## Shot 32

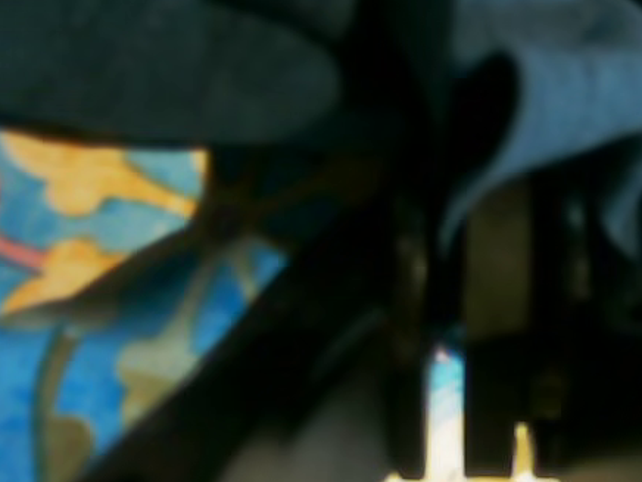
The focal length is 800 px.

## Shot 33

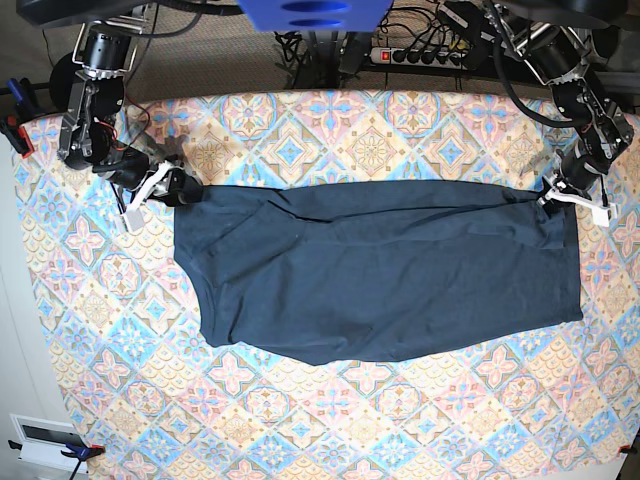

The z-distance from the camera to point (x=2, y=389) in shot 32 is 0.116 m.
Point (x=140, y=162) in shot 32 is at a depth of 0.116 m.
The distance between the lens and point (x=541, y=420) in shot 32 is 0.097 m.
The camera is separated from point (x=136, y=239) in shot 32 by 0.119 m.
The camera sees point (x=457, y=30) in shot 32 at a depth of 0.103 m.
